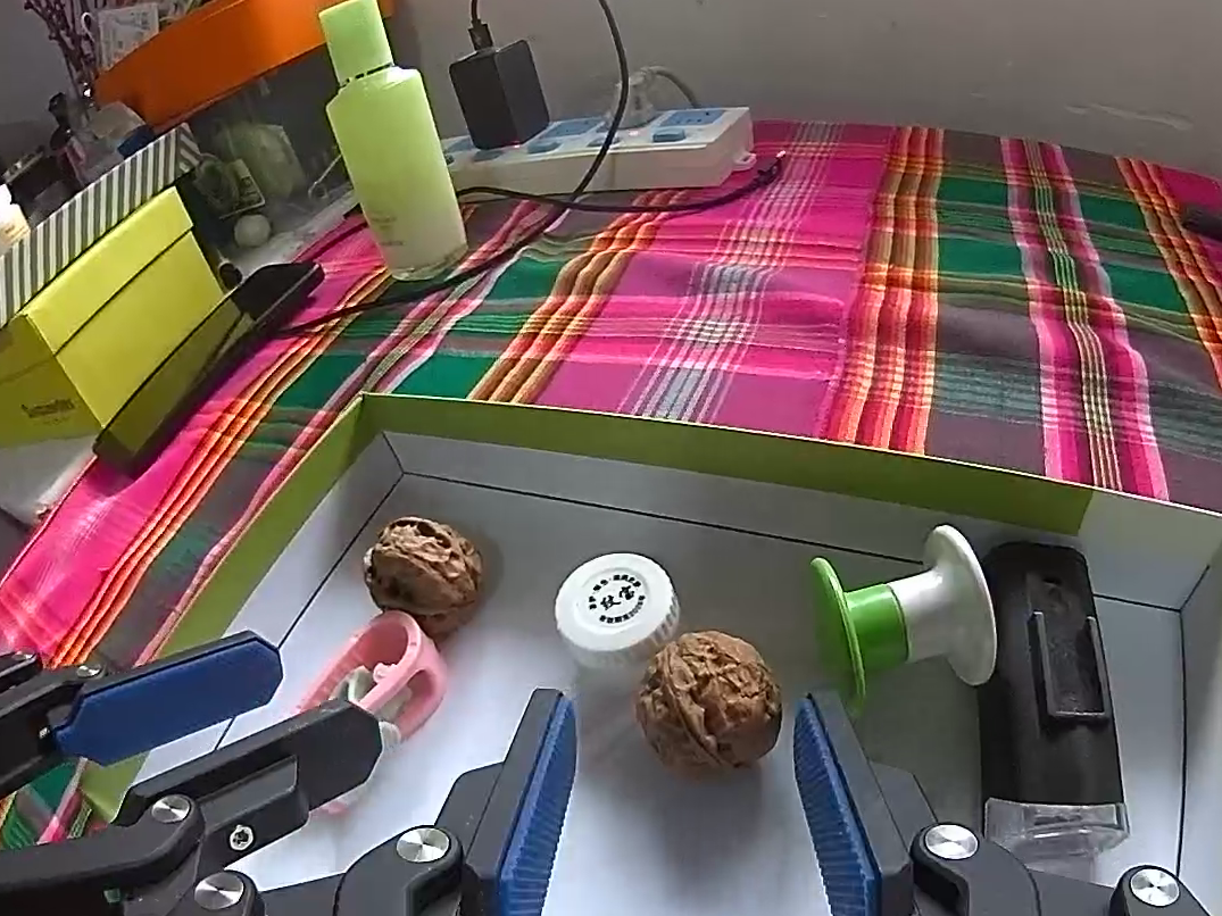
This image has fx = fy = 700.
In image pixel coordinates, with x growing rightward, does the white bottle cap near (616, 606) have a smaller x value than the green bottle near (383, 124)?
No.
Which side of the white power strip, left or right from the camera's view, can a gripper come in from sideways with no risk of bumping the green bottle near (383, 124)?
Right.
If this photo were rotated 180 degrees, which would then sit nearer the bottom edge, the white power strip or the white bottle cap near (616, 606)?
The white power strip.
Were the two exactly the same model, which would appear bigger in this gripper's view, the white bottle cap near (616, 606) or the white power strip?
The white bottle cap.
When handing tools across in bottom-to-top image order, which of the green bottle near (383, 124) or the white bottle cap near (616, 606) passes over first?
The white bottle cap.
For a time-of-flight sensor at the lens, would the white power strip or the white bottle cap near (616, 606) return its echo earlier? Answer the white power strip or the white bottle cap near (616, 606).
The white bottle cap.
